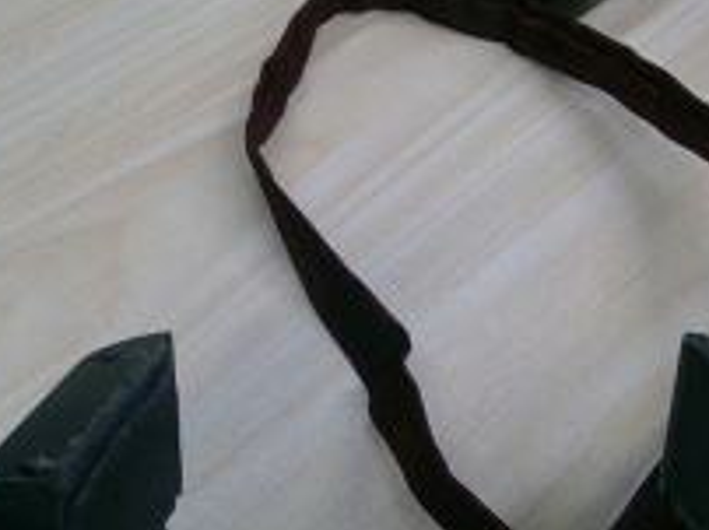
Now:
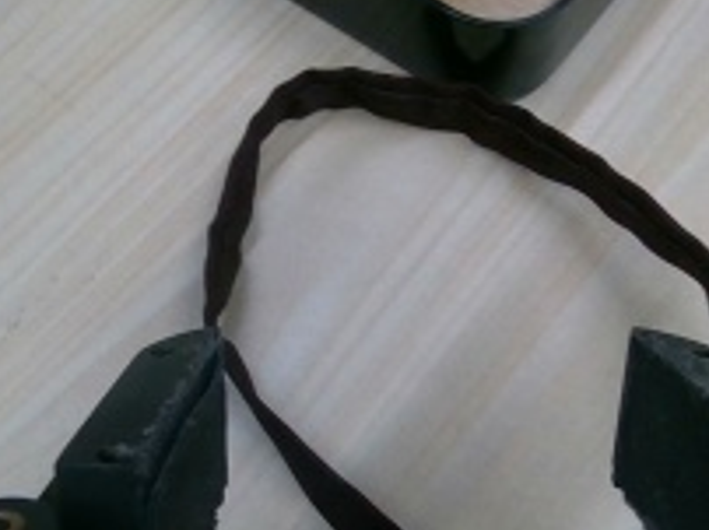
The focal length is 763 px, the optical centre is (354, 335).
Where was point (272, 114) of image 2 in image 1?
[333, 0]
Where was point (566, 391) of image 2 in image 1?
[575, 254]
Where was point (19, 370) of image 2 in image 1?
[56, 169]
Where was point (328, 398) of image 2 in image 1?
[345, 229]
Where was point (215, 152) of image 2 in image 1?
[275, 28]
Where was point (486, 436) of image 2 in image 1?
[493, 281]
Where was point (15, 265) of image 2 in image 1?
[73, 88]
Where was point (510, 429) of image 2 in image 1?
[517, 278]
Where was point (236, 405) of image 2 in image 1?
[257, 223]
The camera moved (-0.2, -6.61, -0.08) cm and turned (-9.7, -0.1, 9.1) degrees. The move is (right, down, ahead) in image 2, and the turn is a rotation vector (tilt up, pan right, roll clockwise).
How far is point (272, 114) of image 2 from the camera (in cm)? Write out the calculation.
Same point in image 1: (333, 0)
Lens distortion: small
Without the rotation = (333, 0) rotated by (9.7, 0.1, -9.1) degrees = (264, -159)
Shift in y = -159 - 114 = -273 px
Pixels from centre = -159 - 335 = -494 px
Depth = (focal length * move down - pixels from centre * move ahead) / shift = (763 * (-6.61) - (-494) * (-0.08)) / (-273) = (-5043.43 - 39.52) / (-273) = -5082.95 / (-273) = 18.6 cm
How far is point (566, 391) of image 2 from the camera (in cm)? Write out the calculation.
Same point in image 1: (575, 254)
Lens distortion: small
Without the rotation = (575, 254) rotated by (9.7, 0.1, -9.1) degrees = (558, 84)
Shift in y = 84 - 391 = -307 px
Pixels from centre = 84 - 335 = -251 px
Depth = (focal length * move down - pixels from centre * move ahead) / shift = (763 * (-6.61) - (-251) * (-0.08)) / (-307) = (-5043.43 - 20.08) / (-307) = -5063.51 / (-307) = 16.5 cm
